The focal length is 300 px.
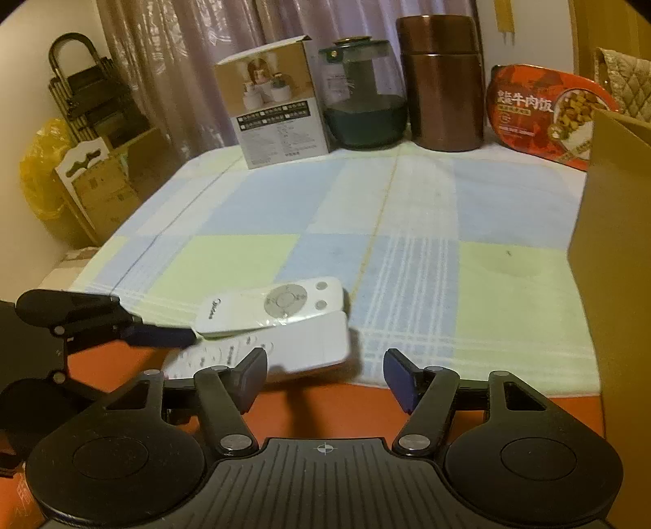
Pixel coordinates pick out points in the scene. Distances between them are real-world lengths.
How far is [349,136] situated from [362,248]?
0.743 ft

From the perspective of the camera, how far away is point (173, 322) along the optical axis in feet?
0.80

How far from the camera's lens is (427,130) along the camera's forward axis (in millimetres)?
362

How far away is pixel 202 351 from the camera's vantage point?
201 millimetres

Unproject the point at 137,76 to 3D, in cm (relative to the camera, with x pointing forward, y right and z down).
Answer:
(121.5, -107.9, -118.9)

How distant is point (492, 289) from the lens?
7.66 inches

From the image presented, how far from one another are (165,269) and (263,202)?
0.14 m

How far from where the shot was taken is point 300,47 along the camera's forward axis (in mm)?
312

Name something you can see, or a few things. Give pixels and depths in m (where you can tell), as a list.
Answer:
- rounded remote (276, 305): 0.209 m
- open cardboard box (611, 265)
- dark glass jar (362, 97)
- copper canister (443, 81): 0.302 m
- long remote (300, 346): 0.177 m
- printed carton (276, 110): 0.379 m

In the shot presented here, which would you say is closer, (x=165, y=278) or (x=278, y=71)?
(x=165, y=278)

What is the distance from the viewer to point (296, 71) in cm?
33.6

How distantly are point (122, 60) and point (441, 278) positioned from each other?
2.06m

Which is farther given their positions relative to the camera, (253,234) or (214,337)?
(253,234)

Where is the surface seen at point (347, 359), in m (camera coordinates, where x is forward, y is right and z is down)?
(0.164, 0.013, 0.043)

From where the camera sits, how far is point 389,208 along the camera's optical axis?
29.1cm

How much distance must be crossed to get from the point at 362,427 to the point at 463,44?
416mm

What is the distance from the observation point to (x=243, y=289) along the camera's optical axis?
0.766ft

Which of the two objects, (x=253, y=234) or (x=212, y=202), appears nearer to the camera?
(x=253, y=234)
